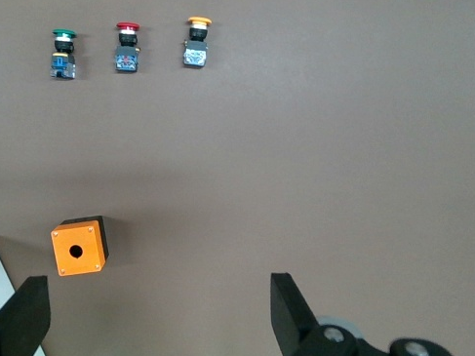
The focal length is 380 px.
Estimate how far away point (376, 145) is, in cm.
65.4
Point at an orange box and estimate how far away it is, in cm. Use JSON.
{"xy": [79, 240], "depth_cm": 61.6}
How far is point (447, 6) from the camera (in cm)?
62.8
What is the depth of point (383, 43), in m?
0.636
